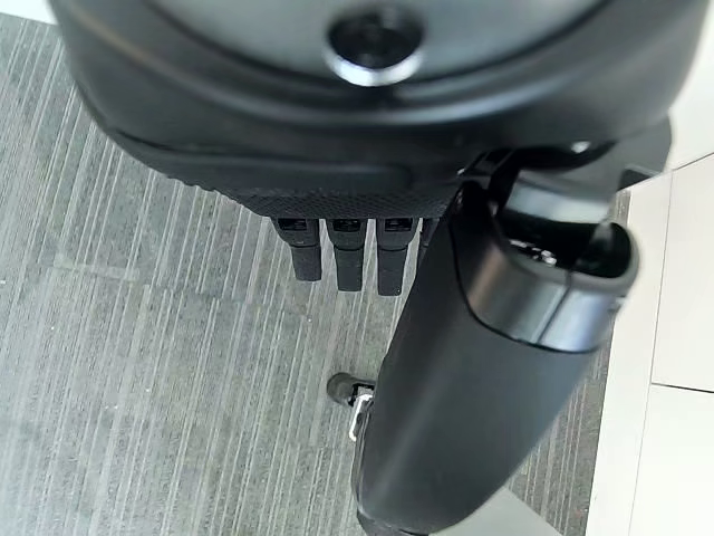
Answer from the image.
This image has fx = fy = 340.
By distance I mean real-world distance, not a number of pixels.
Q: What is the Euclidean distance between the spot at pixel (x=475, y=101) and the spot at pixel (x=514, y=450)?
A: Approximately 6.5 cm
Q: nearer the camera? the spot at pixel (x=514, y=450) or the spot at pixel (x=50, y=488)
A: The spot at pixel (x=514, y=450)
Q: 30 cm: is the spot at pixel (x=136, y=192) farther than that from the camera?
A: Yes
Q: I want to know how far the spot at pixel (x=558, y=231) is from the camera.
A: Approximately 6.2 cm
